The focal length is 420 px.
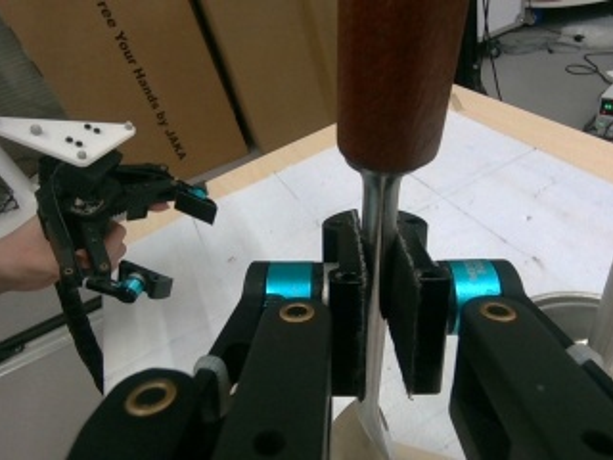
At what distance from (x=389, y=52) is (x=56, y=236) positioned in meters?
0.307

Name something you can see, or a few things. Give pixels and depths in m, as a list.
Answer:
- handle [395,79]: 0.071 m

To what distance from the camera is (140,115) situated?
1798 mm

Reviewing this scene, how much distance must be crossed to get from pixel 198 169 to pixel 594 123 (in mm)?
1675

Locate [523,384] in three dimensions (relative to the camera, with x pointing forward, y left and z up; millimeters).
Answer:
(52, -28, -20)

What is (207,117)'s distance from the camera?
1.911 metres

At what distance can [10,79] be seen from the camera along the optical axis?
2.228 meters

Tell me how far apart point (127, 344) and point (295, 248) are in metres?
0.187

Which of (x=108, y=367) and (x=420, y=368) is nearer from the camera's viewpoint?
(x=420, y=368)

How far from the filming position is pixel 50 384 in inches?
51.17

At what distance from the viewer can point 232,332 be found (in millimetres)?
74

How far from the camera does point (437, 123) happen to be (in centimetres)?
7.8

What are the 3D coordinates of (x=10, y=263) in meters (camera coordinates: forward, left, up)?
(0.349, 0.240, -0.027)

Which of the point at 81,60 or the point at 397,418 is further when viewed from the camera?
the point at 81,60

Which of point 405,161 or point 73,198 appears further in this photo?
point 73,198

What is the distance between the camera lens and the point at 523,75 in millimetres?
1994

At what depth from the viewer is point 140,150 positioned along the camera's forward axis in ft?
6.131
